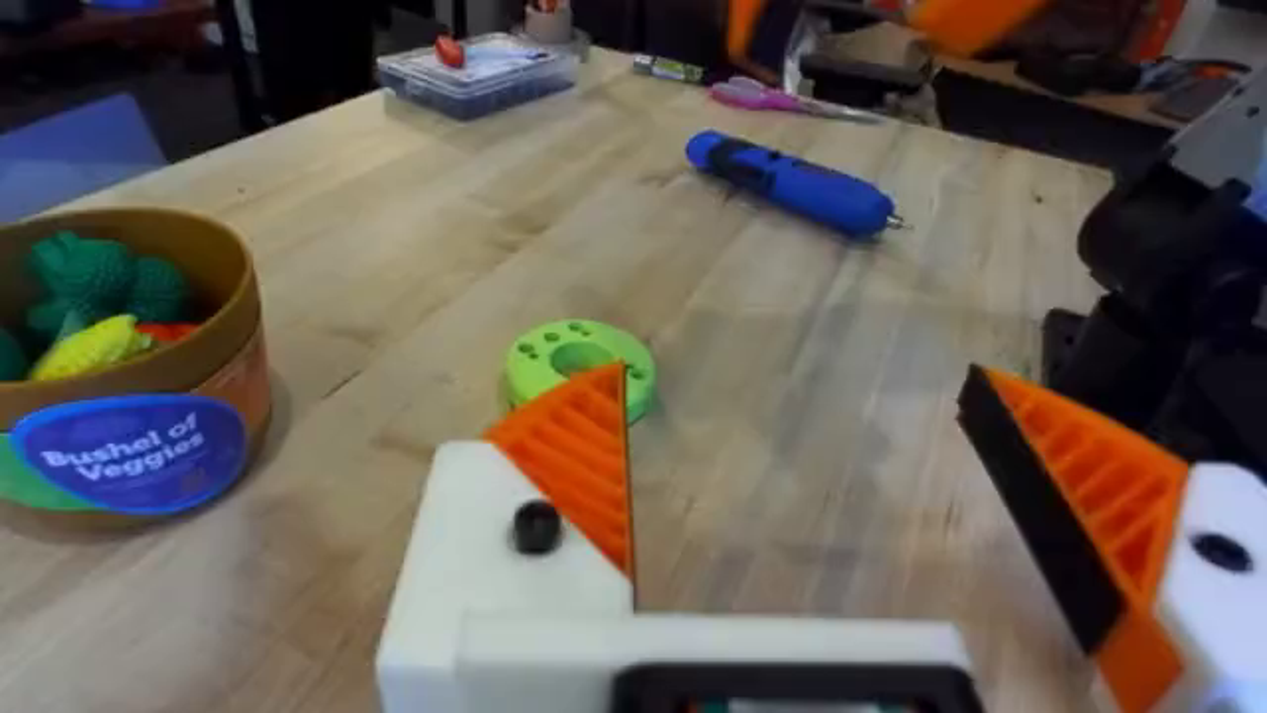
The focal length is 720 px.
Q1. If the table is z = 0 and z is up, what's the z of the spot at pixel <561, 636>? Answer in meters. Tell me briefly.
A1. The spot at pixel <561, 636> is 0.189 m above the table.

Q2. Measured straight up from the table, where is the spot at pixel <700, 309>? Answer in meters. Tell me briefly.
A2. The spot at pixel <700, 309> is 0.000 m above the table.

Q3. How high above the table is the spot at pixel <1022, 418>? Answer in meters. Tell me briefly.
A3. Relative to the table, the height of the spot at pixel <1022, 418> is 0.209 m.

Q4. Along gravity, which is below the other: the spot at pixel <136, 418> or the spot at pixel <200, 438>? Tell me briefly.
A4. The one that's lower is the spot at pixel <200, 438>.

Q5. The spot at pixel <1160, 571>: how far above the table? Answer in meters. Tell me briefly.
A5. Relative to the table, the height of the spot at pixel <1160, 571> is 0.215 m.

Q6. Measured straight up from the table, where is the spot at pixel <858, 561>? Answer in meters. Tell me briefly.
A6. The spot at pixel <858, 561> is 0.000 m above the table.

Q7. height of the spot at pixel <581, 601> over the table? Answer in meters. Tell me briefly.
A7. The spot at pixel <581, 601> is 0.185 m above the table.

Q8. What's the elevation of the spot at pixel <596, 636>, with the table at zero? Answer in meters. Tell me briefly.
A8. Relative to the table, the height of the spot at pixel <596, 636> is 0.191 m.

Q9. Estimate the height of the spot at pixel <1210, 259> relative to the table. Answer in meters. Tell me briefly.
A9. Relative to the table, the height of the spot at pixel <1210, 259> is 0.137 m.

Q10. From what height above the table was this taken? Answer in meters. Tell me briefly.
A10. The camera is 0.283 m above the table.

